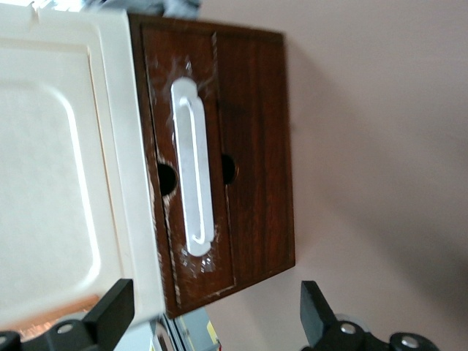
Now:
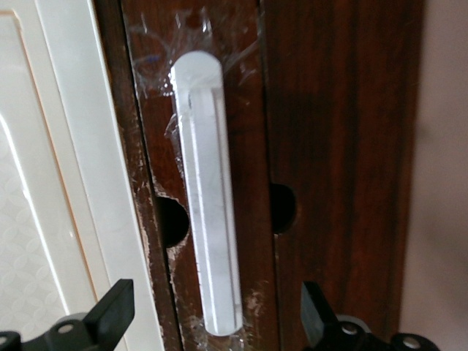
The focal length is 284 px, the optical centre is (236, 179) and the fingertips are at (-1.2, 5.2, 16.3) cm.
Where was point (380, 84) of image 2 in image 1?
[271, 102]
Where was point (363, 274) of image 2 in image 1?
[273, 209]
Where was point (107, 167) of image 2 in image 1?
[131, 142]
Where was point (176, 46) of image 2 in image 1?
[173, 75]
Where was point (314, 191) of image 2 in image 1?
[245, 158]
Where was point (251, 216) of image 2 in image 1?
[213, 174]
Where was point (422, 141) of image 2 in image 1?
[293, 132]
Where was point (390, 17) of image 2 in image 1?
[273, 70]
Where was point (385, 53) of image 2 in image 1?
[272, 87]
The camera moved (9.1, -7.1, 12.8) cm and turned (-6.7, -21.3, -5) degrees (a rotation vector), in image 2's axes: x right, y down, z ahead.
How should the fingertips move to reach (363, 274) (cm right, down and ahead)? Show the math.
Match in image 1: (273, 209)
Lens distortion: small
Without the rotation = (273, 209) rotated by (6.7, 21.3, 5) degrees = (389, 186)
Shift in y = 186 − 274 = -88 px
Pixels from centre = 186 − 179 = 7 px
Depth = (focal length × move down − pixels from centre × move ahead) / shift = (284 × (-7.1) − 7 × 12.8) / (-88) = (-2016.4 − 89.6) / (-88) = -2106 / (-88) = 23.9 cm
Right of the camera = (x − centre x) × depth / focal length = (363 − 236) × 23.9 / 284 = 10.7 cm
Down from the camera = (y − centre y) × depth / focal length = (274 − 179) × 23.9 / 284 = 8.0 cm
From the fingertips = (right, down, depth) − fingertips = (10.7, 8.0, 23.9) − (-1.2, 5.2, 16.3) = (11.9, 2.8, 7.6) cm
Between the fingers? no
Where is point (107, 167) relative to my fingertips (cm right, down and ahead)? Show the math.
Match in image 1: (131, 142)
Lens distortion: small
Without the rotation = (131, 142) rotated by (6.7, 21.3, 5) degrees = (245, 106)
Shift in x = 245 − 107 = 138 px
Pixels from centre = 245 − 236 = 9 px
Depth = (focal length × move right − pixels from centre × move ahead) / shift = (284 × 9.1 − 9 × 12.8) / 138 = (2584.4 − 115.2) / 138 = 2469.2 / 138 = 17.9 cm
Right of the camera = (x − centre x) × depth / focal length = (107 − 236) × 17.9 / 284 = -8.1 cm
Down from the camera = (y − centre y) × depth / focal length = (167 − 179) × 17.9 / 284 = -0.8 cm
From the fingertips = (right, down, depth) − fingertips = (-8.1, -0.8, 17.9) − (-1.2, 5.2, 16.3) = (-6.9, -6.0, 1.6) cm
Between the fingers? no
